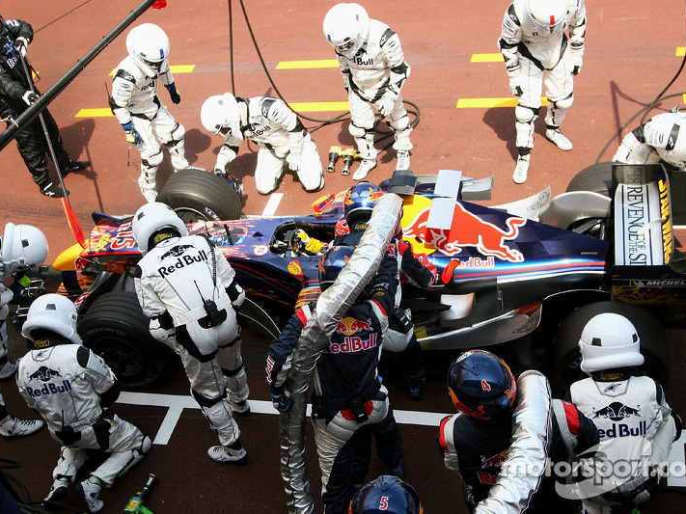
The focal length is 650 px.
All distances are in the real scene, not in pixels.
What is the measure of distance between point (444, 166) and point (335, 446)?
4.65 m

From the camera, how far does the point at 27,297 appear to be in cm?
575

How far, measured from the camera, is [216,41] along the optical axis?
1172cm

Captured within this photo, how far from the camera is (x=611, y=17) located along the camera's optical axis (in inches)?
400

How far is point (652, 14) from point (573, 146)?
3752mm

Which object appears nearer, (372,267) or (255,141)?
(372,267)

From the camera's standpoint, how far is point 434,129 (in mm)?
8636

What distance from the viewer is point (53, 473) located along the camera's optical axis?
16.1ft

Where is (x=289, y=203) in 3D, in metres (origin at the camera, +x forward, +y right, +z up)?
(7.99, -0.65, 0.65)

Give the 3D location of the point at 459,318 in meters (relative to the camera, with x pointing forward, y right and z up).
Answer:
(5.03, 0.90, -0.48)

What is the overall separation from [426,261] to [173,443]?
2.53 m

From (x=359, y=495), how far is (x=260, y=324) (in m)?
2.84

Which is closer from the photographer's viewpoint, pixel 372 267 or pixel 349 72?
pixel 372 267

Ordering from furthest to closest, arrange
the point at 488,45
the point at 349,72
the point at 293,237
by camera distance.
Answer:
the point at 488,45
the point at 349,72
the point at 293,237

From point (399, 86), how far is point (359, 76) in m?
0.48

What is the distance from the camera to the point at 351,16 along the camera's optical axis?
23.0 ft

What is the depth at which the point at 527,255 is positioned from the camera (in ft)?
16.4

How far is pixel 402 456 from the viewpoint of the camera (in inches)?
188

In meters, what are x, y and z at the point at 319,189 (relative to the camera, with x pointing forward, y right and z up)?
(8.05, -0.29, 0.83)

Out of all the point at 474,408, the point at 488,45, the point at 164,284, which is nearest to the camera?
the point at 474,408

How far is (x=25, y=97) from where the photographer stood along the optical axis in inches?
288

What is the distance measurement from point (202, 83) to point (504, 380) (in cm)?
885

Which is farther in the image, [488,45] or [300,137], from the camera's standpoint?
[488,45]
